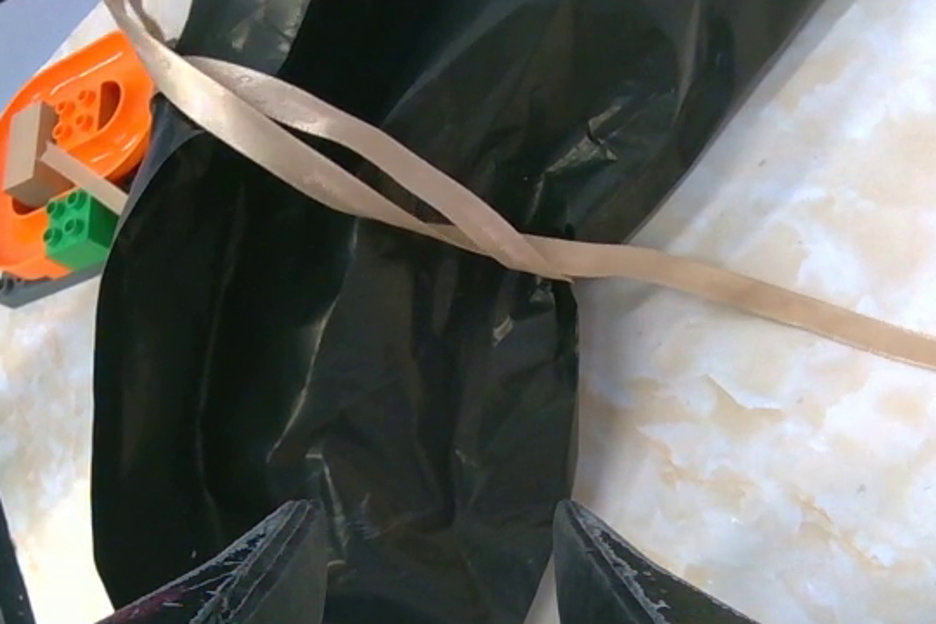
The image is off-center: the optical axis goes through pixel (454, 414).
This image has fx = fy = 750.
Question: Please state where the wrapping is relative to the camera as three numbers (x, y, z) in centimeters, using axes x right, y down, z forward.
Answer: [-2.1, -0.6, 20.8]

